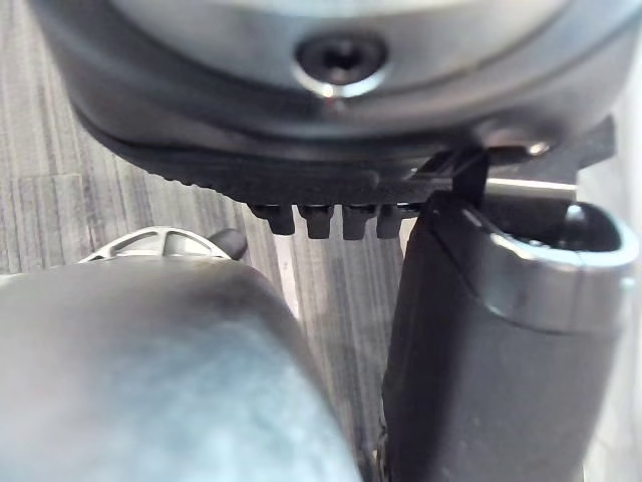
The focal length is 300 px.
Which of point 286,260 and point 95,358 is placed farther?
point 286,260

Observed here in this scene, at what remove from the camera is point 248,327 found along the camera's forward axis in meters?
0.103

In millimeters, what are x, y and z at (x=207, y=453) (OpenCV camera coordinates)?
(-28, 43, 65)

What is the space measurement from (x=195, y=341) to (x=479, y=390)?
3.10 inches

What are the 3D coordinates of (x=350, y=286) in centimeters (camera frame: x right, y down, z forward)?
(3.5, 6.3, 64.1)

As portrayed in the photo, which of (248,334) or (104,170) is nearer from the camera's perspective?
(248,334)

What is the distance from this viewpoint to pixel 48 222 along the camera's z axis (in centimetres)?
49.4

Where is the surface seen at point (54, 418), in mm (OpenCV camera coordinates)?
(-63, 36, 66)

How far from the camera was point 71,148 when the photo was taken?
496 millimetres

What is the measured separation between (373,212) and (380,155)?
52mm

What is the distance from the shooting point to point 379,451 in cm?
8.1

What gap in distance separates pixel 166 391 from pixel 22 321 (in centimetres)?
6.2

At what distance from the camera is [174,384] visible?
0.078 m

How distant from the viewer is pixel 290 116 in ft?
0.157

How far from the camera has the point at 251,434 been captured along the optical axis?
0.234 ft

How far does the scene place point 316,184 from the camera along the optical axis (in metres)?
0.071

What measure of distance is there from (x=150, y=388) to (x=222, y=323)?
0.029 m

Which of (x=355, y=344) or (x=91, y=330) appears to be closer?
(x=91, y=330)

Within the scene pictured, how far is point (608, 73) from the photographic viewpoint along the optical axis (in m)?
0.042

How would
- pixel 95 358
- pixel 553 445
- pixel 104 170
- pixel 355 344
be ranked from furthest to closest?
1. pixel 355 344
2. pixel 104 170
3. pixel 95 358
4. pixel 553 445

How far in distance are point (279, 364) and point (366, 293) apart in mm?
566

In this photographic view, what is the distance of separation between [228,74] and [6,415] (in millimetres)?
87

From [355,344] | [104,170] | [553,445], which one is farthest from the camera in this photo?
[355,344]
